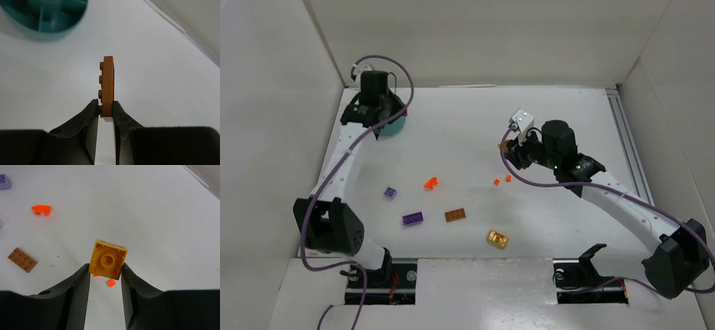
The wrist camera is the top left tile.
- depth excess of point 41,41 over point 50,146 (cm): 29.0
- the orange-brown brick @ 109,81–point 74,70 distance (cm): 23.6
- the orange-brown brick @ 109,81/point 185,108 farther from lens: point 185,108
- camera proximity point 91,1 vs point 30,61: point 30,61
